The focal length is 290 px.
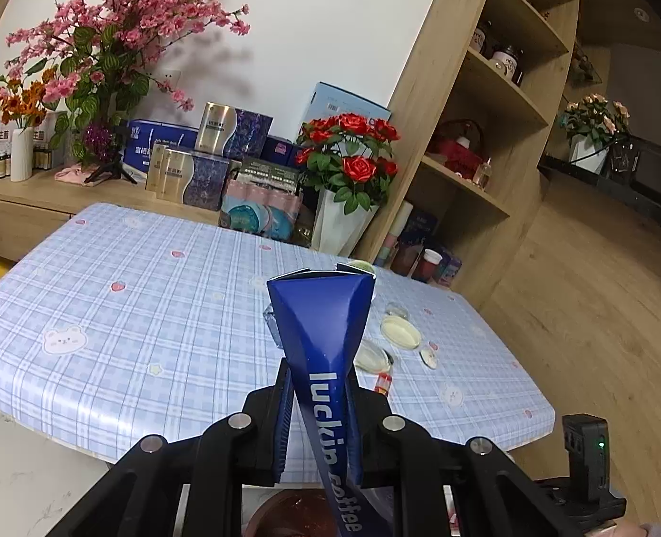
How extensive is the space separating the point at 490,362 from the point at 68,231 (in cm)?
102.2

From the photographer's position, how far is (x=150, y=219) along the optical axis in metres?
0.60

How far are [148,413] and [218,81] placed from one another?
103.6 centimetres

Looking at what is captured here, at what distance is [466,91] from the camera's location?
88.9 centimetres

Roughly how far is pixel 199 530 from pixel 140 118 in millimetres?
1213

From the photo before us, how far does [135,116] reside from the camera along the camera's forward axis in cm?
81.1

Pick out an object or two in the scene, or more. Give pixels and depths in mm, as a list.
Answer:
- blue Luckin coffee box [325, 336]: 105 mm
- checked tablecloth table [127, 308]: 346 mm

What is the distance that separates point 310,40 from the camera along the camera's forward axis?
2.658 feet

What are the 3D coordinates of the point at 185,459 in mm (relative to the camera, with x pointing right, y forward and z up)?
(-39, 60, -51)

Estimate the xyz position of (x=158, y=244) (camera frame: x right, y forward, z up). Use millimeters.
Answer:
(-348, 521, 54)

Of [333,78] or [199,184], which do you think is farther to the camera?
[333,78]

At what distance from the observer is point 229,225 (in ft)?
2.40

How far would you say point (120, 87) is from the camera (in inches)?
26.07

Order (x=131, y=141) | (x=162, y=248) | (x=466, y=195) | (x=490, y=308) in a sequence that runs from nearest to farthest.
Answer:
(x=162, y=248), (x=131, y=141), (x=490, y=308), (x=466, y=195)

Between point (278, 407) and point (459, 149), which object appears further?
point (459, 149)

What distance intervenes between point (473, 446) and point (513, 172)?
1.09m

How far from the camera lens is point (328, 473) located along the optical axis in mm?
100

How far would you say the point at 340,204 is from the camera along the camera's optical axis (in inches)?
30.41
